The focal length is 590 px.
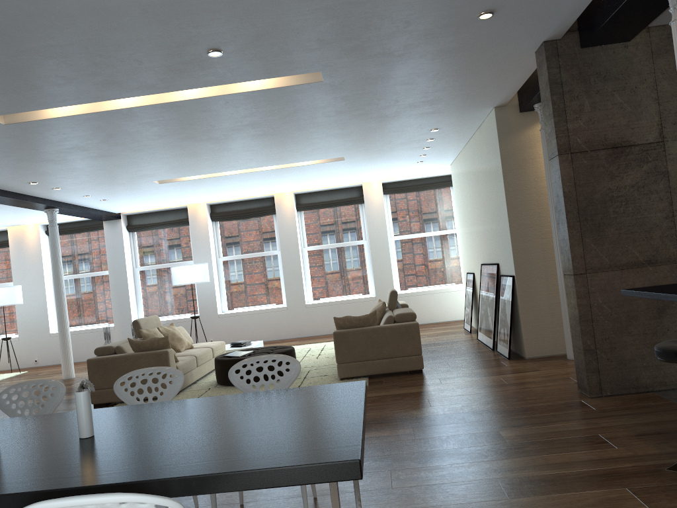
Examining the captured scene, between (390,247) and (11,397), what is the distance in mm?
9343

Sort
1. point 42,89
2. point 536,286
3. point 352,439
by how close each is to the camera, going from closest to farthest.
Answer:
point 352,439
point 42,89
point 536,286

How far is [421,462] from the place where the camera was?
3.78 metres

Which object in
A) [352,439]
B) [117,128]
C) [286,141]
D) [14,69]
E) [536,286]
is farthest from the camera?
[286,141]

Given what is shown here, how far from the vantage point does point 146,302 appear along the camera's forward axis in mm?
12611

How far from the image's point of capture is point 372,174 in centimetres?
1102

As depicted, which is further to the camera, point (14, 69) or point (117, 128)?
point (117, 128)

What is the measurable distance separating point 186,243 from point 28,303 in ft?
11.6

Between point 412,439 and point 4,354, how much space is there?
441 inches

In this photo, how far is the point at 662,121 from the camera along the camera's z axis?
4.85 m

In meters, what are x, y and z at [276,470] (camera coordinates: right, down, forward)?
(-0.18, 0.64, 1.72)

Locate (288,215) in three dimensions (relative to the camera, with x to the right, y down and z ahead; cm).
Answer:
(-103, -80, 1212)

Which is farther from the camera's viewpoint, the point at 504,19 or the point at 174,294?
the point at 174,294

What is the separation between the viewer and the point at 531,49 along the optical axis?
508cm

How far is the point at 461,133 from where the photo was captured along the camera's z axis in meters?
8.27

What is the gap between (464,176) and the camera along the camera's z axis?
958cm

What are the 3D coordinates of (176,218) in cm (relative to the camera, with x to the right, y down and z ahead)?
(-346, -76, 1255)

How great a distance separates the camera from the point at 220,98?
5.45 m

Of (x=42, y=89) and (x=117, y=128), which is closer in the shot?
(x=42, y=89)

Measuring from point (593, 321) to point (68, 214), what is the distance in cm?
939

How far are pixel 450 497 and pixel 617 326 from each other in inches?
97.7

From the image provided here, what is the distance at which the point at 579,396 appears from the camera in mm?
4935

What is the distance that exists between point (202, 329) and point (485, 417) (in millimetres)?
7619
